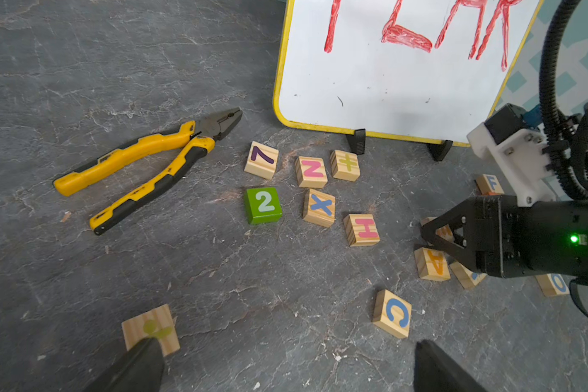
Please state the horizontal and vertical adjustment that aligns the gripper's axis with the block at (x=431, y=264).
0.157 m to the right, 0.106 m down

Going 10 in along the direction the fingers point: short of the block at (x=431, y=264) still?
No

